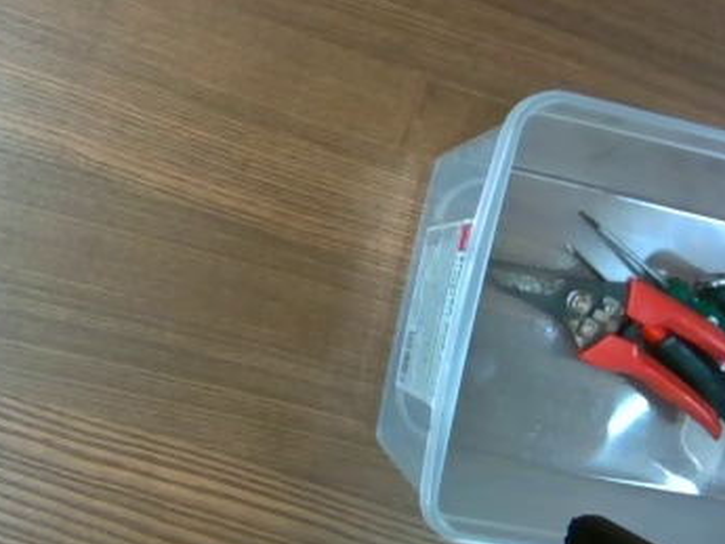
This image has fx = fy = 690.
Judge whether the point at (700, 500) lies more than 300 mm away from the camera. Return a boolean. True
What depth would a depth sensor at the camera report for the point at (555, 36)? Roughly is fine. 393 mm
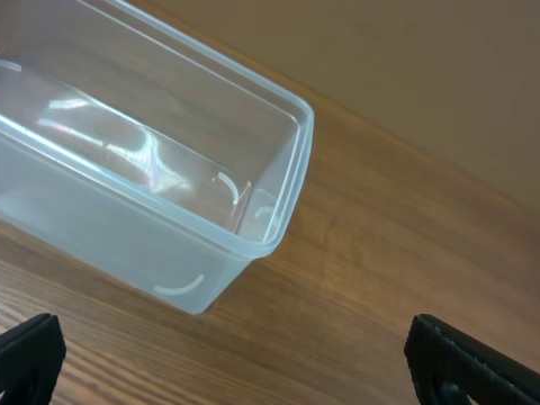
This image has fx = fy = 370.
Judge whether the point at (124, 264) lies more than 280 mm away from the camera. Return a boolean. False
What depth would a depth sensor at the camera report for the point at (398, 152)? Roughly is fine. 588 mm
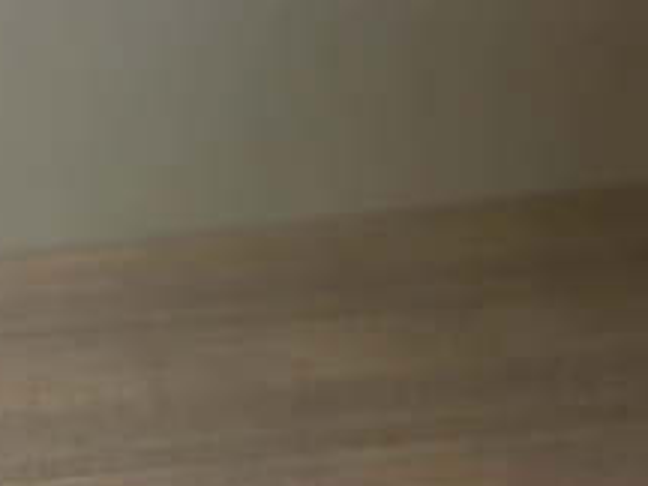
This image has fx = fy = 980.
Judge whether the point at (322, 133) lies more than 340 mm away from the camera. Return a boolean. True
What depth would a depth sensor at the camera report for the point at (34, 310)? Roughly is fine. 546 mm
